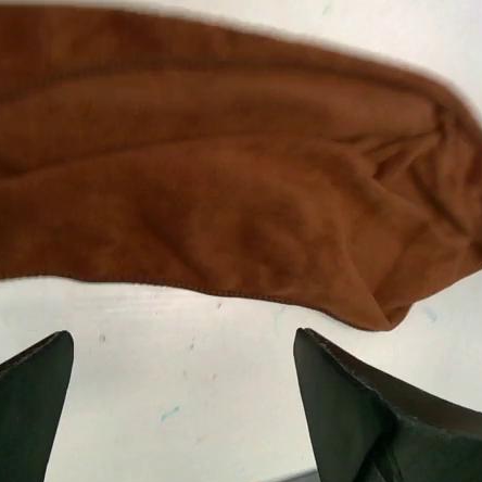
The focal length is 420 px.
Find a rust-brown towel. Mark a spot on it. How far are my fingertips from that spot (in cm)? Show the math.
Where the fingertips would meet: at (184, 334), depth ≈ 14.8 cm
Rust-brown towel: at (68, 141), depth ≈ 24.9 cm
Ahead = object depth - fingertip depth = 24.9 - 14.8 = 10.1 cm
Right of the fingertips ≈ -7.4 cm
Down from the fingertips ≈ -9.7 cm
Distance = √(ahead² + right² + down²) = √(10.1² + (-7.4)² + (-9.7)²) = 15.8 cm
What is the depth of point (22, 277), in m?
0.255
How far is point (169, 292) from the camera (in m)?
0.294
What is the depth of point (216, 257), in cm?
30.0
